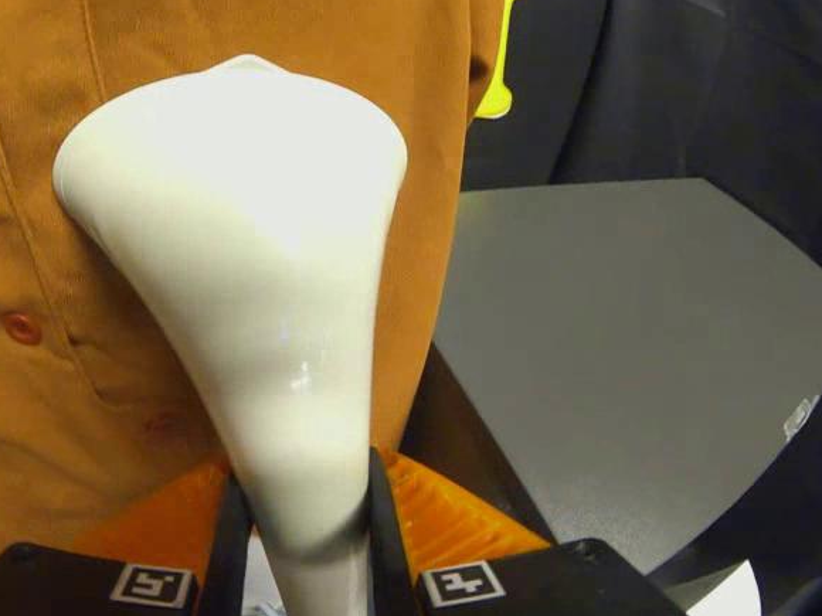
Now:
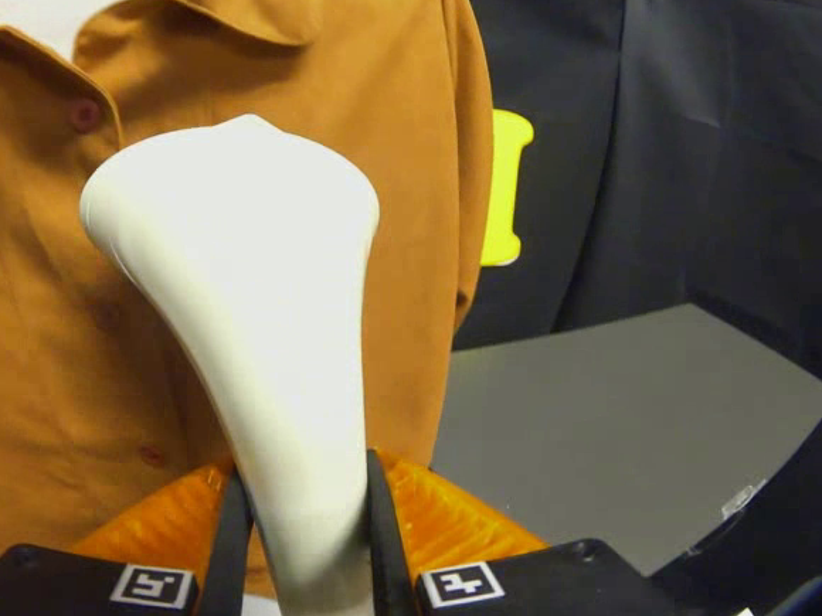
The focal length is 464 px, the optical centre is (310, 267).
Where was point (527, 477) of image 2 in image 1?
[549, 354]
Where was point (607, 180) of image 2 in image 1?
[602, 50]
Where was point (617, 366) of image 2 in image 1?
[633, 230]
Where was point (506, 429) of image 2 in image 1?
[515, 290]
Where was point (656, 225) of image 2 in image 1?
[654, 103]
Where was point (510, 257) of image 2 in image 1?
[502, 110]
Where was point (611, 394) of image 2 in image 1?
[632, 260]
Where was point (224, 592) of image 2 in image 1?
on the gripper
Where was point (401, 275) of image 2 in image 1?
[378, 22]
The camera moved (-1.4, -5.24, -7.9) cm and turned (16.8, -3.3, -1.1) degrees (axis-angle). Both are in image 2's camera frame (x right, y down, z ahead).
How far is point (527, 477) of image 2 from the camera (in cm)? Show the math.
Match in image 1: (549, 354)
Lens distortion: too large to triangulate
Estimated depth ≈ 26.9 cm
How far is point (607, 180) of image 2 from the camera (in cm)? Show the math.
Match in image 1: (602, 50)
Lens distortion: too large to triangulate
Estimated depth ≈ 86.5 cm
